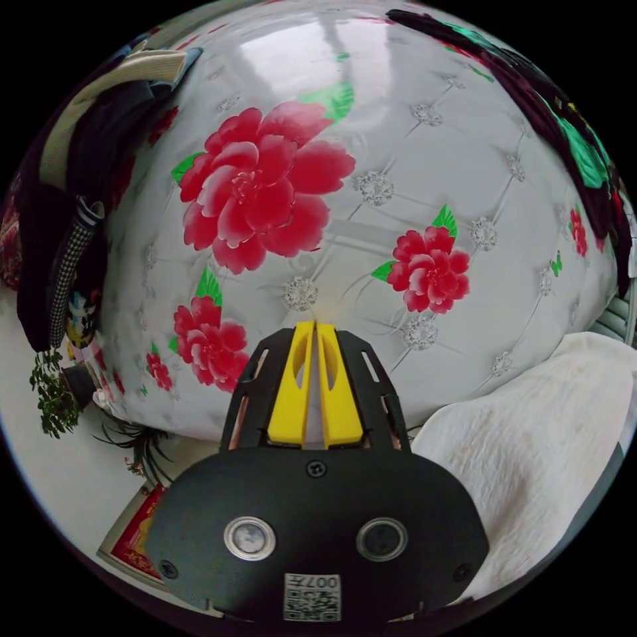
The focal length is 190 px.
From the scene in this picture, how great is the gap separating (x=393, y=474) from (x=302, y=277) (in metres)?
0.167

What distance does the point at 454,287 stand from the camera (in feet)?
0.503

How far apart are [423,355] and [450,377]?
49mm

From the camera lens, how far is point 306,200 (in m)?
0.153

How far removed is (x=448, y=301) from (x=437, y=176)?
0.126 meters

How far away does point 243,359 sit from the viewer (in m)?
0.221

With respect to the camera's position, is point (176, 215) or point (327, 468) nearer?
point (327, 468)

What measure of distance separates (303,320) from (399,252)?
0.376 feet

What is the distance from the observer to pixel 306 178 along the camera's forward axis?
0.480 ft

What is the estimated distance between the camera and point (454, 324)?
0.162 m

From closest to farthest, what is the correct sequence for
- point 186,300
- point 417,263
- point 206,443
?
1. point 417,263
2. point 186,300
3. point 206,443

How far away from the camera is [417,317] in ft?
0.550

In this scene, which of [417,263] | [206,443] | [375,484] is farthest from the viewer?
[206,443]

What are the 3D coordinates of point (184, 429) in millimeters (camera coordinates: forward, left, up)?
(312, 308, -238)

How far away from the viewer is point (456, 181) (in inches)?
4.78

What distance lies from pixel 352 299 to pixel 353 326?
0.087ft

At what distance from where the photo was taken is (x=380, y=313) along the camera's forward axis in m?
0.173

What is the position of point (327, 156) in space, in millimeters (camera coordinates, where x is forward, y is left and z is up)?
(136, -7, 161)

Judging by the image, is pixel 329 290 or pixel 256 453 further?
pixel 329 290

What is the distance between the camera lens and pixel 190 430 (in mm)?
306

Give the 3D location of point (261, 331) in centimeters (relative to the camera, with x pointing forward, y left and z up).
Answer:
(20.4, 6.7, -0.8)

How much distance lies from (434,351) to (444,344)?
13mm
